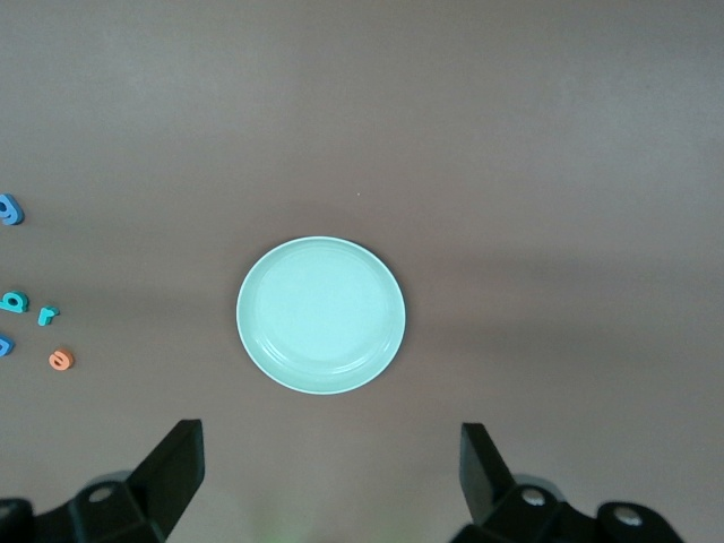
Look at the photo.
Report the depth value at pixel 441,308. 53.5 cm
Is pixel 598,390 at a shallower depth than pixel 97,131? No
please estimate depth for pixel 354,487 61.0 cm
